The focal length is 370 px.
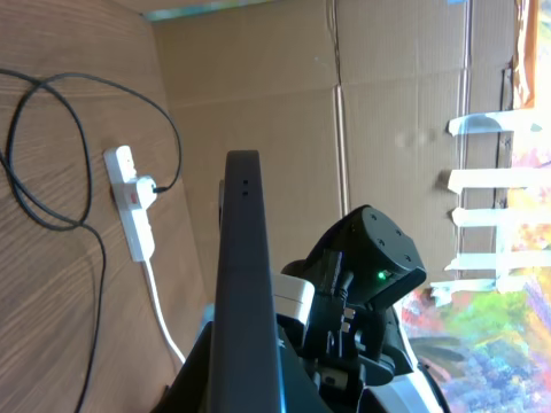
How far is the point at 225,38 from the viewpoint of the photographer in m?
0.899

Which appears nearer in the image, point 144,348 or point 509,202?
point 144,348

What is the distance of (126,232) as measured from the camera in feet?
2.078

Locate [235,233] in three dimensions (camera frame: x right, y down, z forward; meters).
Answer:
(-0.010, 0.007, 0.091)

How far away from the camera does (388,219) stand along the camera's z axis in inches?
12.00

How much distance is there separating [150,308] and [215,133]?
478mm

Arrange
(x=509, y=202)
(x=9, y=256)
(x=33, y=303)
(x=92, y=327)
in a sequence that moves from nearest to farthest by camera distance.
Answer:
(x=9, y=256)
(x=33, y=303)
(x=92, y=327)
(x=509, y=202)

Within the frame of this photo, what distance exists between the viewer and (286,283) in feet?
0.652

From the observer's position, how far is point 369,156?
982 mm

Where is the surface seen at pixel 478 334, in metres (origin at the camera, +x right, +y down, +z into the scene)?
(0.606, 0.385, 1.157)

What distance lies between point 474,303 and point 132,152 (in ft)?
3.375

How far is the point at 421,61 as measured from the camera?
2.974 ft

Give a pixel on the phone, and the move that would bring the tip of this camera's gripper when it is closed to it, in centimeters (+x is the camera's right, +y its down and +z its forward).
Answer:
(245, 286), offset (0.1, -1.7, -1.7)

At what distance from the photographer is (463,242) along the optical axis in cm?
105.9

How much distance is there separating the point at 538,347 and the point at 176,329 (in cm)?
108.0

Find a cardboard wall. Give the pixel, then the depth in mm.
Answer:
[260, 103], 947 mm

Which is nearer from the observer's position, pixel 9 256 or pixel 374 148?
pixel 9 256

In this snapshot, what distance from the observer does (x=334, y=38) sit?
896 millimetres

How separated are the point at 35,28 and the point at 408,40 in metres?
0.775
